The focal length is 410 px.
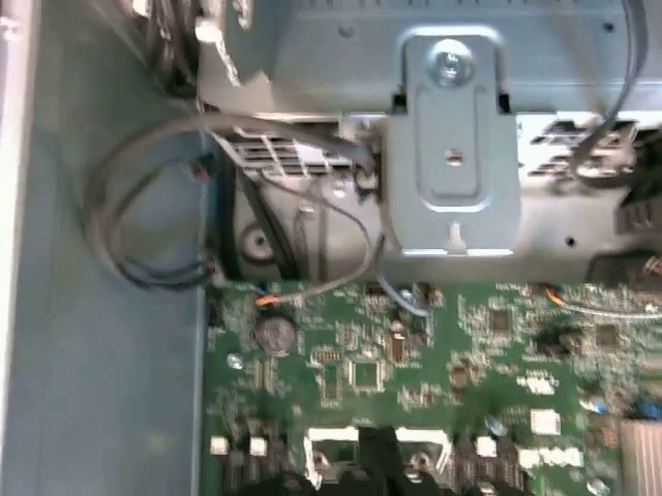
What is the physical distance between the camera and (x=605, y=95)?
0.15 metres

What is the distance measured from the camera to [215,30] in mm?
98

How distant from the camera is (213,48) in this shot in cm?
15.3

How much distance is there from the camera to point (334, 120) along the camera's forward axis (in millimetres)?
157

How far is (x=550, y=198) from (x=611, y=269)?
54 millimetres

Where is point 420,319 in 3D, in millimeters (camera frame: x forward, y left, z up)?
(224, -49, -37)

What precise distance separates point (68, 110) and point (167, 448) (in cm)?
14.4

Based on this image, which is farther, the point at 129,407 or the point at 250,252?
the point at 250,252

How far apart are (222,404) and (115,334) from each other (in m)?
0.10

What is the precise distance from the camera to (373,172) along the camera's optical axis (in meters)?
0.17

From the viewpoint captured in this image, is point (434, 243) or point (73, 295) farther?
point (434, 243)

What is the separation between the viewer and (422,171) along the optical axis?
0.487 feet

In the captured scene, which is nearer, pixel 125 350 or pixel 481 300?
pixel 125 350

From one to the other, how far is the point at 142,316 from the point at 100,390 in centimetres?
3.4

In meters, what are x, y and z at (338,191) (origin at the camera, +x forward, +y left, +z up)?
(0.240, -0.004, 0.036)

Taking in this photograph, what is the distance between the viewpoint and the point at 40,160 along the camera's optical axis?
109 millimetres

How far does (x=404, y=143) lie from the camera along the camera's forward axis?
0.491ft

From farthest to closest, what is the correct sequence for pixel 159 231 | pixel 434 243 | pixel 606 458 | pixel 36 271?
pixel 606 458 > pixel 159 231 > pixel 434 243 > pixel 36 271

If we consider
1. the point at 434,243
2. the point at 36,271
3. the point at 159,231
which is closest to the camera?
the point at 36,271

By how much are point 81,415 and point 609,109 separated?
0.21 m

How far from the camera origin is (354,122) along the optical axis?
15.7cm

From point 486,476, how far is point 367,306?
10.9cm

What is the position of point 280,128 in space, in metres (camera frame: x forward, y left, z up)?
(0.138, 0.017, 0.042)
